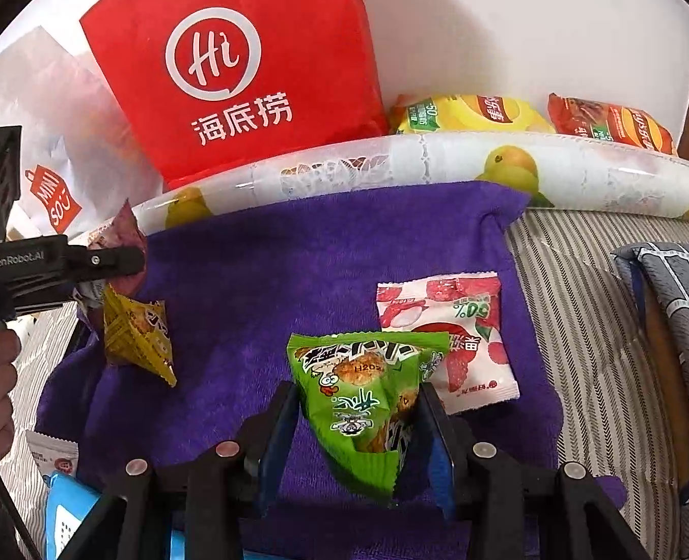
is point (167,163) closer than 20 centimetres to the camera
=> no
Estimate depth: the white-and-red lychee packet at pixel (457,340).
=> 13.7 centimetres
Has point (242,156) got more than 50 centimetres of space between it and the camera?
=> no
Which one is deeper in the image, the green triangular snack packet at pixel (365,396) or the yellow triangular packet at pixel (139,333)?
=> the yellow triangular packet
Which one is farther, camera-wise: point (113,292) or point (179,129)?
=> point (179,129)
